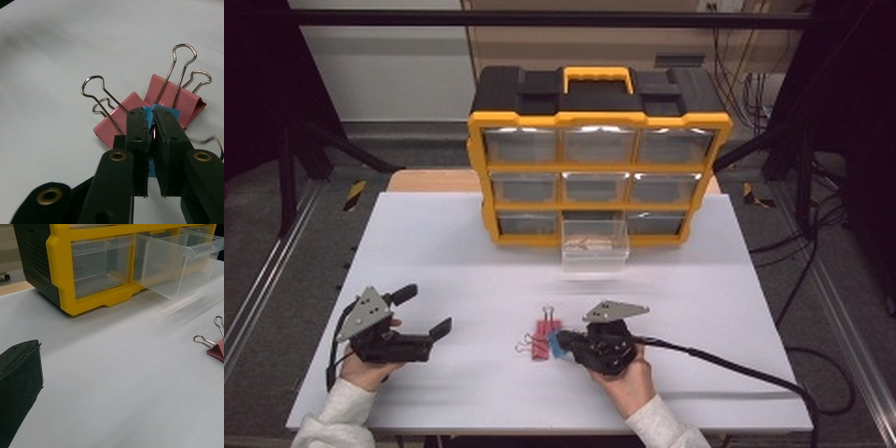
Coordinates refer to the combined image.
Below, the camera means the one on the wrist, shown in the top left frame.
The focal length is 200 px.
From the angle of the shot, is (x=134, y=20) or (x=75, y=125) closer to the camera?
(x=75, y=125)

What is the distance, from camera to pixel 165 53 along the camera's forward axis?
189 millimetres

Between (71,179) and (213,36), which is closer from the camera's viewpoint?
(71,179)

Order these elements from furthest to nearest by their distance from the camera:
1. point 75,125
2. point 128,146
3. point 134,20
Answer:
point 134,20
point 75,125
point 128,146

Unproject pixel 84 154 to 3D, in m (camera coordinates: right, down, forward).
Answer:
(-0.021, 0.033, 0.159)

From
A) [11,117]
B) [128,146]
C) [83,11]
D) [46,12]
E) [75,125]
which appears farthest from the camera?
[46,12]

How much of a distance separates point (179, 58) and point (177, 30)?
4.2 cm

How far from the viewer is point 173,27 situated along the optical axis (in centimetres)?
20.7

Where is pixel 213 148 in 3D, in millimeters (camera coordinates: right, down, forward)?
(66, 24, 126)

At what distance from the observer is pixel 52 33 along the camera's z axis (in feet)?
0.936

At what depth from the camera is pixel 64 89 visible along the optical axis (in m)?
0.211

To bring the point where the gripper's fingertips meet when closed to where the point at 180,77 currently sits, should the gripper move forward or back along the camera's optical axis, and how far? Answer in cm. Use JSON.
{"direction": "forward", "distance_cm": 4.1}

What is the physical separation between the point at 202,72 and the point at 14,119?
182 mm

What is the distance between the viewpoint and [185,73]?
168 millimetres

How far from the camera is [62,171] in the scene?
0.517 ft

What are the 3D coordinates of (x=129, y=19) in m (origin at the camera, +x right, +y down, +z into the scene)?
(0.021, -0.112, 0.243)

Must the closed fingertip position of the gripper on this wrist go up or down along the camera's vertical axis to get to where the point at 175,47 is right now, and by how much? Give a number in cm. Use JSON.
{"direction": "up", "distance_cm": 6.8}

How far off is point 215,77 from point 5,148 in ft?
0.630

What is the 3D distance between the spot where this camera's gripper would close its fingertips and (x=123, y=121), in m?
0.035

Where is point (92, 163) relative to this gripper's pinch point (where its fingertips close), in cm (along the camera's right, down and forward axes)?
(-3.3, 3.2, 4.0)

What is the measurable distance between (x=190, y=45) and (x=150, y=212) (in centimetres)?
14.8

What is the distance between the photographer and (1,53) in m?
0.301

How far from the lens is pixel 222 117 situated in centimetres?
13.5

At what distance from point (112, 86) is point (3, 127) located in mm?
115

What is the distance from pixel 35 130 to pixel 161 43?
14.7 centimetres

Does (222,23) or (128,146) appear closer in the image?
(128,146)

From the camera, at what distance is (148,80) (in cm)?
17.8
